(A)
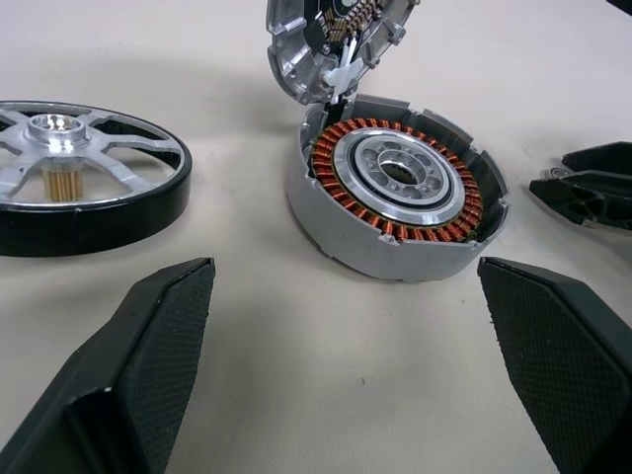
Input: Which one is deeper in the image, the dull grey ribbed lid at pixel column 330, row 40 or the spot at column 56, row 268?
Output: The dull grey ribbed lid at pixel column 330, row 40
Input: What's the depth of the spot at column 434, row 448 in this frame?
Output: 0.119 m
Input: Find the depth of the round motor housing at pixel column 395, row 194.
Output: 0.155 m
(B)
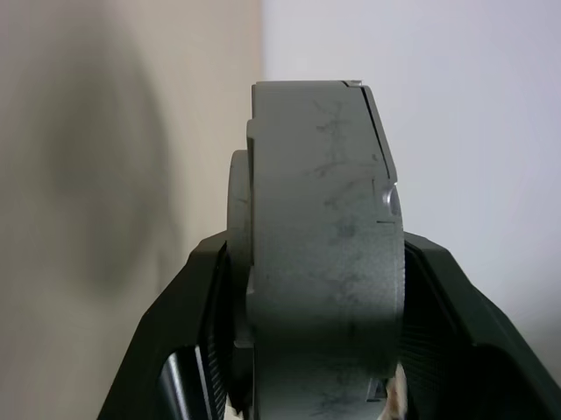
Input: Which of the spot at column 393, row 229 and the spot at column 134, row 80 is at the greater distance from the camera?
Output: The spot at column 134, row 80
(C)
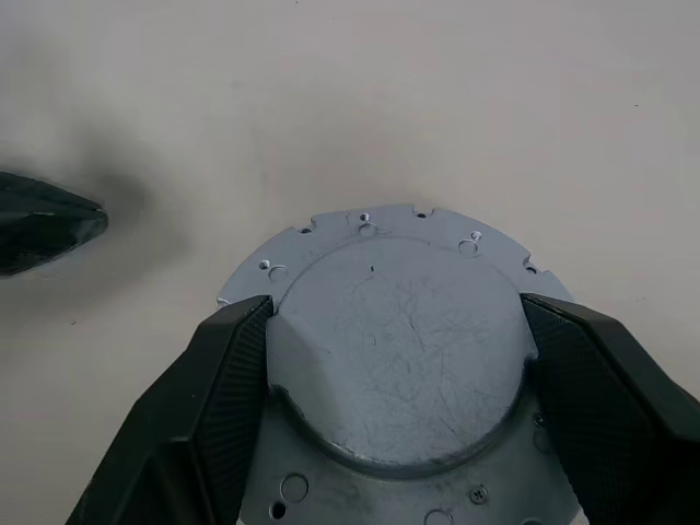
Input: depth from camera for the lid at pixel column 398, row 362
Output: 0.085 m
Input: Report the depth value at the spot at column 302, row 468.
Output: 0.077 m
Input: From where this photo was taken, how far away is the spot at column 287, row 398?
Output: 0.082 m
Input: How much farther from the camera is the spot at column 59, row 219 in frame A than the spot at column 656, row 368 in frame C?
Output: 0.038 m
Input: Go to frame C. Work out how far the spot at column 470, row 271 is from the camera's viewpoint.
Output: 0.099 m
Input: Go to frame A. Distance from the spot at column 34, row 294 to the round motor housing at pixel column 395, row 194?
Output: 0.129 m
